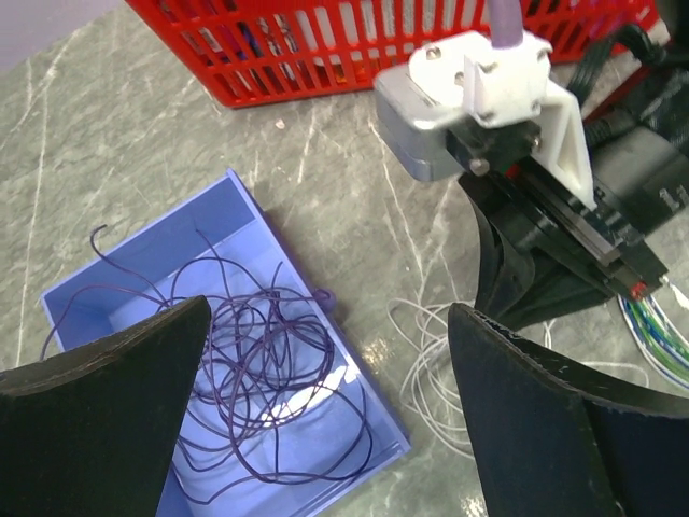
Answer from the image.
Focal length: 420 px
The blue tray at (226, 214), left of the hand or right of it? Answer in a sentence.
The blue tray at (226, 214) lies to the gripper's left.
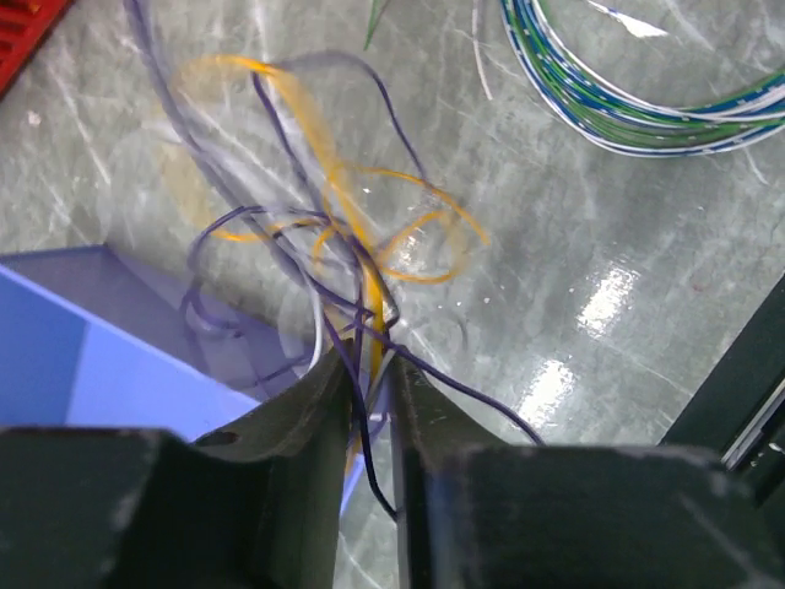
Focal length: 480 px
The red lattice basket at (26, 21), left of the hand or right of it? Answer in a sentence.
The red lattice basket at (26, 21) lies to the gripper's left.
